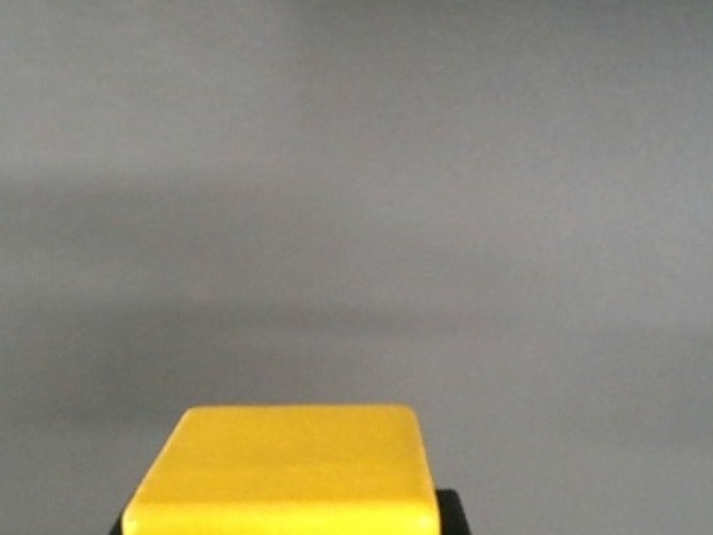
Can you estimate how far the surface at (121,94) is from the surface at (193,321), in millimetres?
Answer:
103 mm
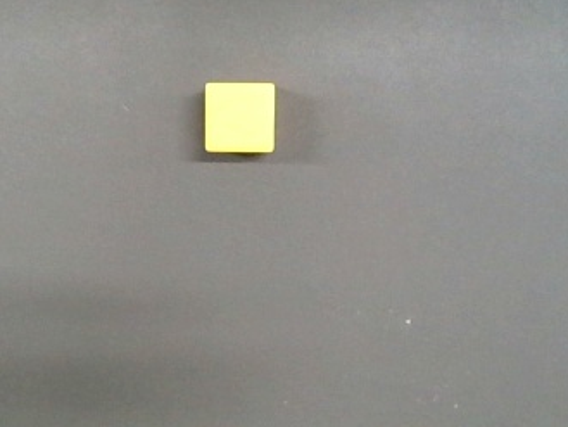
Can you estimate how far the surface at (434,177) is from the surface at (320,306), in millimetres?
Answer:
139 mm
